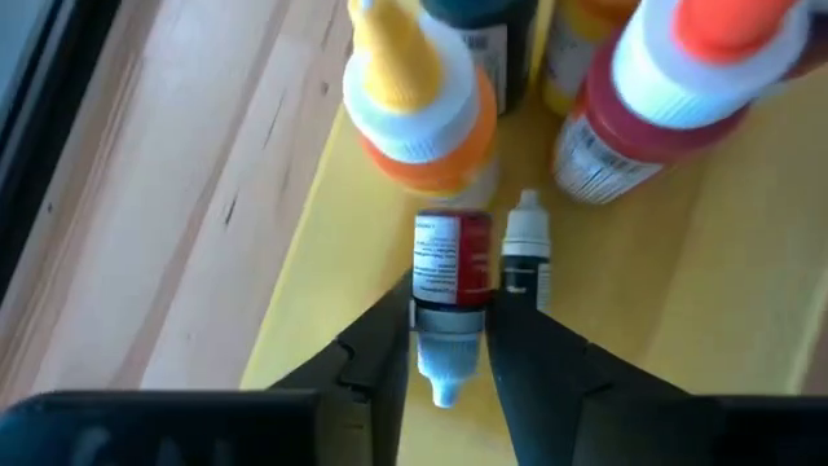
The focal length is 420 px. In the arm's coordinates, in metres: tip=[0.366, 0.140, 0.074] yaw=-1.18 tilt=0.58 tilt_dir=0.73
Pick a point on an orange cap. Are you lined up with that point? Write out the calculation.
Orange cap: at (732, 26)
Where the gripper would land: (455, 310)
Offset right in the image ≈ 0.050 m
Offset up in the image ≈ 0.042 m
Image right, in the arm's axes = (cos(yaw), sin(yaw)) = (cos(-1.18), sin(-1.18)) = (0.381, -0.925)
Image up, in the arm's axes = (-sin(yaw), cos(yaw)) = (0.925, 0.381)
Move = offset right * image right + offset up * image up = 0.050 * (0.381, -0.925) + 0.042 * (0.925, 0.381) = (0.058, -0.030) m
Target = tip + move = (0.366, 0.140) + (0.058, -0.030) = (0.424, 0.110) m
Distance to move = sqrt(0.058^2 + (-0.030)^2) = 0.065 m
Lined up (within 0.02 m)? 0.065 >= 0.02, so no
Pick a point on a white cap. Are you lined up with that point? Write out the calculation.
White cap: at (448, 347)
Where the gripper would land: (455, 310)
Offset right in the image ≈ -0.001 m
Offset up in the image ≈ -0.009 m
Image right, in the arm's axes = (cos(yaw), sin(yaw)) = (cos(-1.18), sin(-1.18)) = (0.381, -0.925)
Image up, in the arm's axes = (-sin(yaw), cos(yaw)) = (0.925, 0.381)
Move = offset right * image right + offset up * image up = -0.001 * (0.381, -0.925) + (-0.009) * (0.925, 0.381) = (-0.009, -0.003) m
Target = tip + move = (0.366, 0.140) + (-0.009, -0.003) = (0.357, 0.137) m
Distance to move = sqrt((-0.009)^2 + (-0.003)^2) = 0.009 m
Lined up (within 0.02 m)? 0.009 < 0.02, so yes
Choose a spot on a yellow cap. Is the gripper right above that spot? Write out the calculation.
Yellow cap: at (417, 96)
Where the gripper would land: (455, 310)
Offset right in the image ≈ -0.002 m
Offset up in the image ≈ 0.040 m
Image right, in the arm's axes = (cos(yaw), sin(yaw)) = (cos(-1.18), sin(-1.18)) = (0.381, -0.925)
Image up, in the arm's axes = (-sin(yaw), cos(yaw)) = (0.925, 0.381)
Move = offset right * image right + offset up * image up = -0.002 * (0.381, -0.925) + 0.040 * (0.925, 0.381) = (0.036, 0.017) m
Target = tip + move = (0.366, 0.140) + (0.036, 0.017) = (0.402, 0.157) m
Distance to move = sqrt(0.036^2 + 0.017^2) = 0.040 m
Lined up (within 0.02 m)? 0.040 >= 0.02, so no
